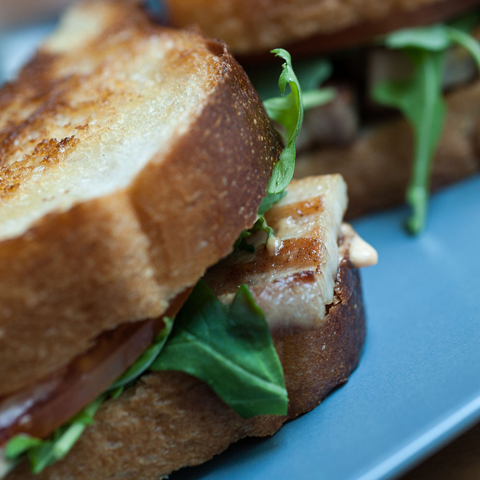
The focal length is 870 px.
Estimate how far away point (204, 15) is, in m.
0.225
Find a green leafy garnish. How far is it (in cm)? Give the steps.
Position in the image: (422, 122)
Opposite edges: (418, 50), (419, 230)
Apparent span = √((419 − 418)² + (230 − 50)²) = 180 px
Physical span ≈ 4.6 cm
Distance = focal length × physical span ÷ apparent span = 870 × 4.6 ÷ 180 = 22.2 cm
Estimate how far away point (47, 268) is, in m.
0.137
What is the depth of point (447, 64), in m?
0.227
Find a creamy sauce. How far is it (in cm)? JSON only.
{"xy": [356, 248], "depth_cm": 16.8}
